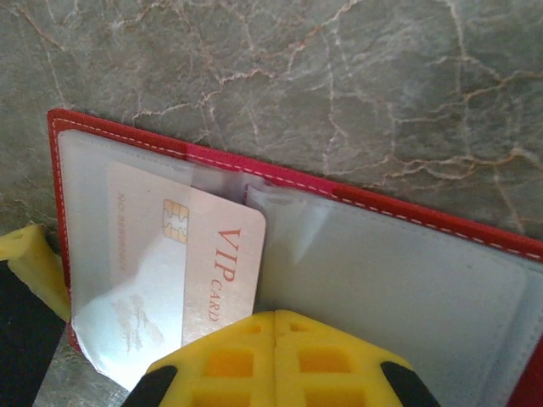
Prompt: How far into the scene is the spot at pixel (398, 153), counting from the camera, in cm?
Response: I'd say 7.1 centimetres.

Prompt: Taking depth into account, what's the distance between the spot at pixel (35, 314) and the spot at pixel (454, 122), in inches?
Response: It's about 5.6 inches.

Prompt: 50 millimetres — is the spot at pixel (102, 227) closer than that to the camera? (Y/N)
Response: N.

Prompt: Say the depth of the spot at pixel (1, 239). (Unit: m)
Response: It's about 0.125 metres away.

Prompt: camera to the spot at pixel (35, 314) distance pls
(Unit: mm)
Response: The spot at pixel (35, 314) sits about 116 millimetres away.

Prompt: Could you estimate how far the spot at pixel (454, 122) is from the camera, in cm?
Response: I'd say 6.5 centimetres.

